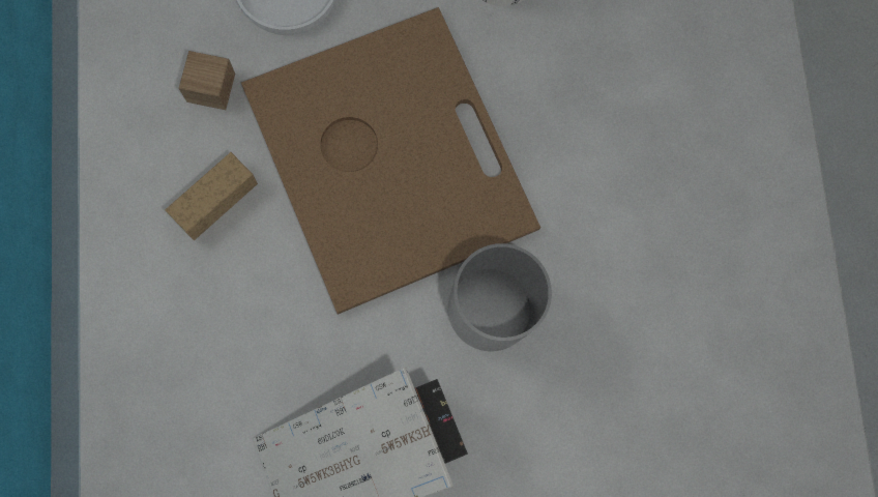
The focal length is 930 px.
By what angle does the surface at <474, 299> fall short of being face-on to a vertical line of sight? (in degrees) about 0 degrees
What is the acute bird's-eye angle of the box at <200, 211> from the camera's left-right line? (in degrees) about 44 degrees
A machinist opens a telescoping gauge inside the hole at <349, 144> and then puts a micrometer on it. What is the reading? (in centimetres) about 5 centimetres
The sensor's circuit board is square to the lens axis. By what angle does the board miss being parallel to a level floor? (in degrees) about 12 degrees
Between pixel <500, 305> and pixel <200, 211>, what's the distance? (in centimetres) about 24 centimetres
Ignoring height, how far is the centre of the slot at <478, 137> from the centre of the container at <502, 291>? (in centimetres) about 14 centimetres
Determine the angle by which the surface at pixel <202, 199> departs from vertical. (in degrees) about 90 degrees
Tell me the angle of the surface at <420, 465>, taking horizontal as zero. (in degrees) about 38 degrees
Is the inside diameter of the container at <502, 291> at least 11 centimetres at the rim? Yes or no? no
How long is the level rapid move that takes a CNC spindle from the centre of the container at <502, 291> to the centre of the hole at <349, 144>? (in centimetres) about 17 centimetres
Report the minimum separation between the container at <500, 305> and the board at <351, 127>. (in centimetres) about 1 centimetre
